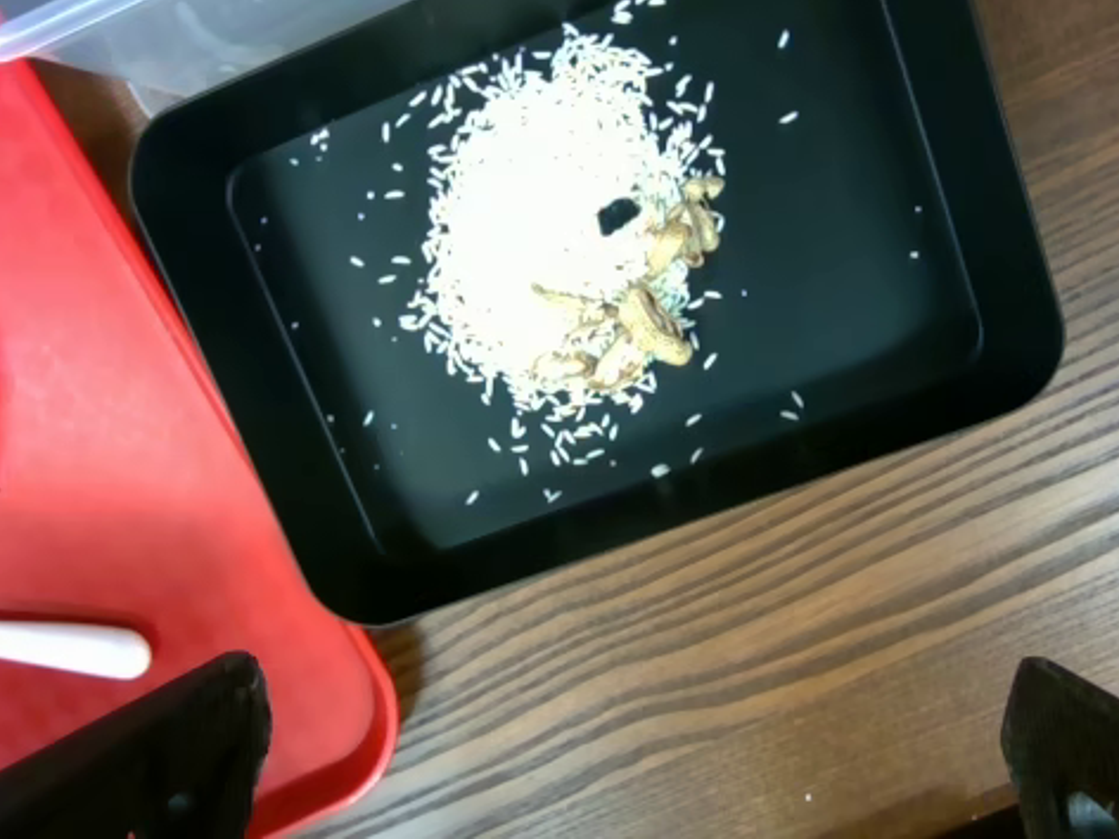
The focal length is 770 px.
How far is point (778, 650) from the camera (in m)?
0.308
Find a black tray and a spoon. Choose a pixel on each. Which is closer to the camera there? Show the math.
Black tray: at (887, 318), depth ~ 28.1 cm
Spoon: at (98, 650), depth ~ 31.2 cm
Depths: 28.1 < 31.2
Closer to the camera: black tray
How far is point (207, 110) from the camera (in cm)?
24.8
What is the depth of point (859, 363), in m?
0.285
